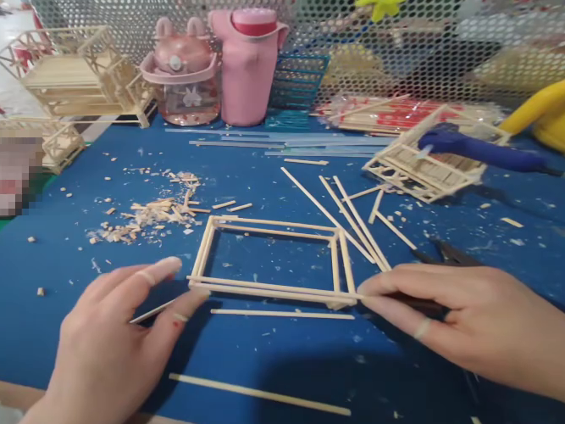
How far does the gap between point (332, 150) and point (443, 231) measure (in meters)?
0.20

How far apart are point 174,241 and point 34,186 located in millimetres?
244

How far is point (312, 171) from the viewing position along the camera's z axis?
396mm

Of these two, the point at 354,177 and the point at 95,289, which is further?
the point at 354,177

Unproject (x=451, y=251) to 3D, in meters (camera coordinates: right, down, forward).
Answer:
(0.166, 0.051, 0.339)

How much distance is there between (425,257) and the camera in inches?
12.81

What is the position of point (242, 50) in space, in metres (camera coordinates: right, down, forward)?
(-0.051, -0.281, 0.328)

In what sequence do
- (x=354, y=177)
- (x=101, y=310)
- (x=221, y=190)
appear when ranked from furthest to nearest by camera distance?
1. (x=354, y=177)
2. (x=221, y=190)
3. (x=101, y=310)

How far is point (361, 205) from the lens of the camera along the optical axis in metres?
0.36

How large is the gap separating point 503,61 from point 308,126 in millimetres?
399

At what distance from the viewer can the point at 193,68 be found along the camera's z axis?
0.34 metres

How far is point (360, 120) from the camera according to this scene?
474 mm

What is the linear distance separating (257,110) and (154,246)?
341 mm

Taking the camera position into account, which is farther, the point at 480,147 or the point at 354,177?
the point at 354,177

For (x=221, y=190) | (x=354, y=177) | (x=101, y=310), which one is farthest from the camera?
(x=354, y=177)

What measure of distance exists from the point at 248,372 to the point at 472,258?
0.863 feet

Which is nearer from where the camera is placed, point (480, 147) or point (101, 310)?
point (101, 310)

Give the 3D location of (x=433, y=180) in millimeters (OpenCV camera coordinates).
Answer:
(167, -52, 367)

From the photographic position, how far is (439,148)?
0.36 metres

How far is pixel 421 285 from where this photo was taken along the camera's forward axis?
208mm

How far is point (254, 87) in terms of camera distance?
390 millimetres

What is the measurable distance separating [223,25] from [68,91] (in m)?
0.31

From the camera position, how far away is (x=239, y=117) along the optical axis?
0.43 m
